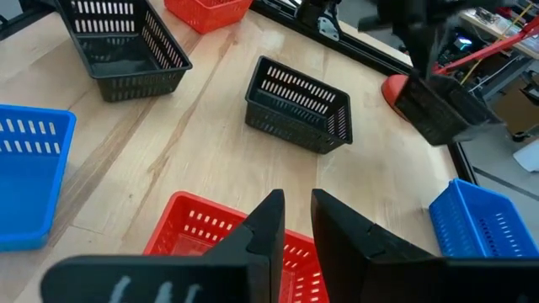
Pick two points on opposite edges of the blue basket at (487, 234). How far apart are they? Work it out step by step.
True size ≈ 12.3 cm
Edges: (431, 218), (520, 218)
Size in the image = 520 − 431 = 89 px
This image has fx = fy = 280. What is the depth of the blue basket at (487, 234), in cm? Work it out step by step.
Distance from the camera = focal length × true size ÷ size in the image = 280 × 12.3 ÷ 89 = 38.7 cm
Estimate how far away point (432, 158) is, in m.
0.515
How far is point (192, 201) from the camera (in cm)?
22.4
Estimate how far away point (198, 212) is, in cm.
23.3
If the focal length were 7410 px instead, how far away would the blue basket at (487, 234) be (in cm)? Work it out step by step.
Distance from the camera = focal length × true size ÷ size in the image = 7410 × 12.3 ÷ 89 = 1024.1 cm
